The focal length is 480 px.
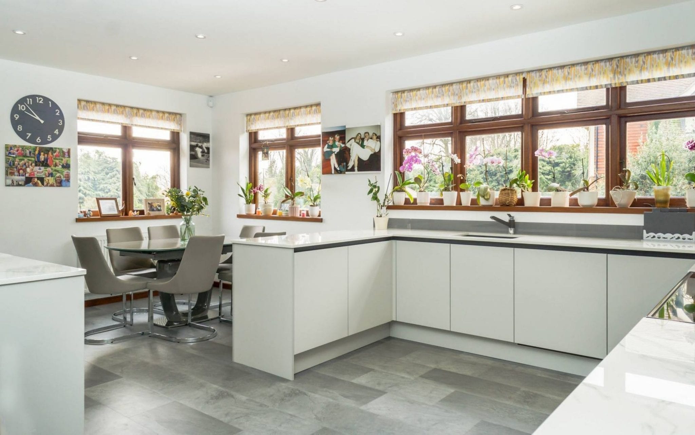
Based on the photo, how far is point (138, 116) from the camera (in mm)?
6242

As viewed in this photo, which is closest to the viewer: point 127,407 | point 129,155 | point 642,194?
point 127,407

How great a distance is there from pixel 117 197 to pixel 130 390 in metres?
3.71

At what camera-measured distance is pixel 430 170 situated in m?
5.09

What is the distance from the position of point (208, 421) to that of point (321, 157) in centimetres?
370

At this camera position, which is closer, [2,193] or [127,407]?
[127,407]

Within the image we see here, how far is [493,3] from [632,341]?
3.12 metres

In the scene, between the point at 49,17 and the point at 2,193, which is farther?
the point at 2,193

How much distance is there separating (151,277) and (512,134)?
12.4 feet

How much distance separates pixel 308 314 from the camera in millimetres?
3389

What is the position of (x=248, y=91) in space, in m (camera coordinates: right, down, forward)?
(-1.36, -1.72, 6.62)

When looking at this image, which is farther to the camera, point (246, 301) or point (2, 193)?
point (2, 193)

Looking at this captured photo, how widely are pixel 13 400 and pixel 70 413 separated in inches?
10.2

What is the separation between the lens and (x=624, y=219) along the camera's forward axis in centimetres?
391

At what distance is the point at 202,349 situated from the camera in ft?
13.1

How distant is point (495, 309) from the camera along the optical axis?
3686mm

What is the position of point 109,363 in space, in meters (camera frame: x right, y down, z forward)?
(-1.79, 1.09, 3.63)

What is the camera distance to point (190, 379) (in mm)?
3307

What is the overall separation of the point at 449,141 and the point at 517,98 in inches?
31.9

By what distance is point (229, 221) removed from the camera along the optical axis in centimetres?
689

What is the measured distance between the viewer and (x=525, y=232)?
4.32 metres

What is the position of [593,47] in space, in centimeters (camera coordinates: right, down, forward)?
(202, -140, 398)

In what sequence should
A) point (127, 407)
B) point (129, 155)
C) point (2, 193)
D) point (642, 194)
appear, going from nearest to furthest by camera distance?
point (127, 407) < point (642, 194) < point (2, 193) < point (129, 155)
